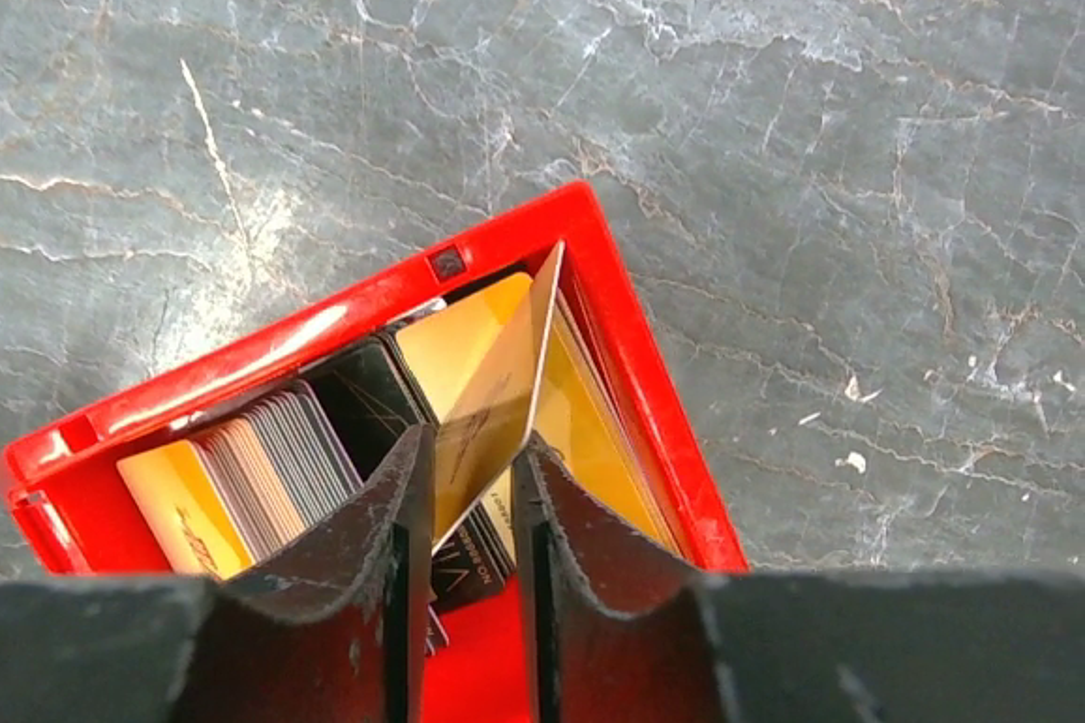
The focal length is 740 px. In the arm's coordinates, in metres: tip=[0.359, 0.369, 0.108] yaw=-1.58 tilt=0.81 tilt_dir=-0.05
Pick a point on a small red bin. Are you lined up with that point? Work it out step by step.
Small red bin: pixel (57, 477)
Spot straight below the gripper: (458, 389)
Offset right in the image ≈ -0.101 m
Offset up in the image ≈ -0.014 m
Image right, in the arm's axes = (cos(yaw), sin(yaw)) = (cos(-1.58), sin(-1.58)) = (-0.009, -1.000)
Image up, in the arm's axes = (-sin(yaw), cos(yaw)) = (1.000, -0.009)
Move = offset right × image right + offset up × image up = -0.101 × (-0.009, -1.000) + (-0.014) × (1.000, -0.009) = (-0.013, 0.101) m
New position = tip + move = (0.359, 0.369) + (-0.013, 0.101) = (0.346, 0.470) m
Distance to move = √((-0.013)² + 0.101²) = 0.102 m
Lined up (within 0.02 m)? 0.102 ≥ 0.02, so no
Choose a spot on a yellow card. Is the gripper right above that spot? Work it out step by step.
Yellow card: pixel (169, 481)
Spot straight below the gripper: (458, 389)
Offset right in the image ≈ -0.081 m
Offset up in the image ≈ -0.021 m
Image right, in the arm's axes = (cos(yaw), sin(yaw)) = (cos(-1.58), sin(-1.58)) = (-0.009, -1.000)
Image up, in the arm's axes = (-sin(yaw), cos(yaw)) = (1.000, -0.009)
Move = offset right × image right + offset up × image up = -0.081 × (-0.009, -1.000) + (-0.021) × (1.000, -0.009) = (-0.020, 0.081) m
New position = tip + move = (0.359, 0.369) + (-0.020, 0.081) = (0.339, 0.450) m
Distance to move = √((-0.020)² + 0.081²) = 0.083 m
Lined up (within 0.02 m)? 0.083 ≥ 0.02, so no
